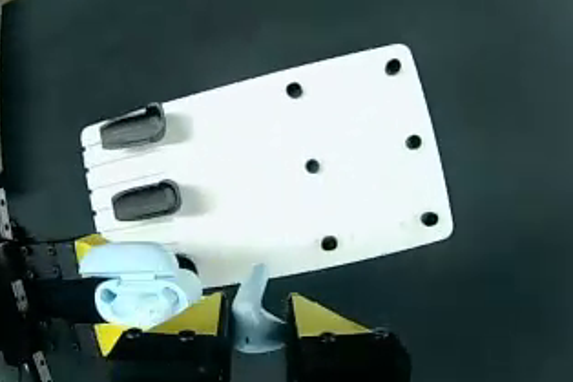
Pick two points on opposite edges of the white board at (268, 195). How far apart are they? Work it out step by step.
True size ≈ 15.8 cm
Opposite edges: (241, 82), (288, 274)
Size in pixels = √((288 − 241)² + (274 − 82)²) = 198 px
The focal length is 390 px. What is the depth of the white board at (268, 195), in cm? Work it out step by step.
Distance = focal length × true size ÷ size in pixels = 390 × 15.8 ÷ 198 = 31.1 cm
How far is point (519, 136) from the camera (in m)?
0.271
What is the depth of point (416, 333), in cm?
27.7
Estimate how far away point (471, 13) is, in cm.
28.4
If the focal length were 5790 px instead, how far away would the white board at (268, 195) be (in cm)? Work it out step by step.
Distance = focal length × true size ÷ size in pixels = 5790 × 15.8 ÷ 198 = 462.0 cm
